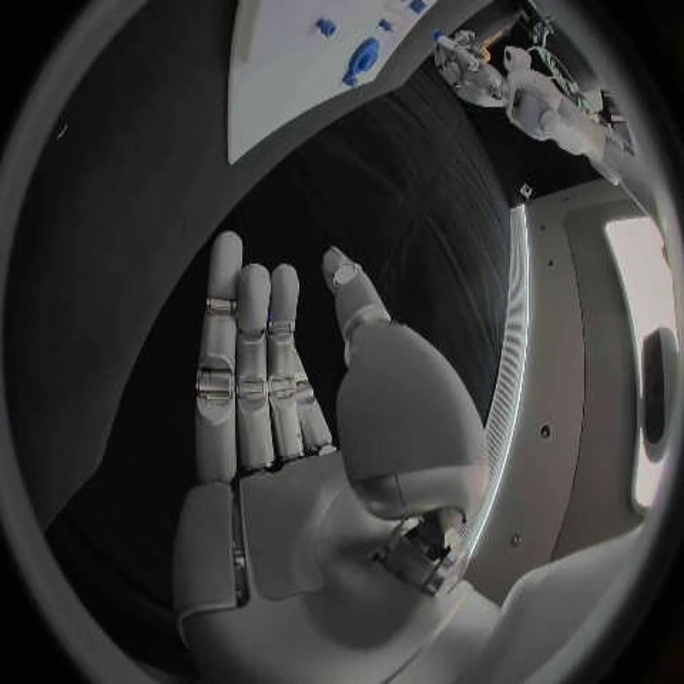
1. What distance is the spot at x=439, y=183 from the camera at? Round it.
101 centimetres
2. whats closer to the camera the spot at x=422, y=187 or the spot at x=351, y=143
the spot at x=351, y=143
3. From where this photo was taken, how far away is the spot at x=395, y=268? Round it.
80 centimetres
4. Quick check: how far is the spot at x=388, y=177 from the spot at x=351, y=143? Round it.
23 centimetres
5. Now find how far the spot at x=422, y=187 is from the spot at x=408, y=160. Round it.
16 centimetres
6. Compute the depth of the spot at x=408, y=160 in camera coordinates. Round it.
89 centimetres
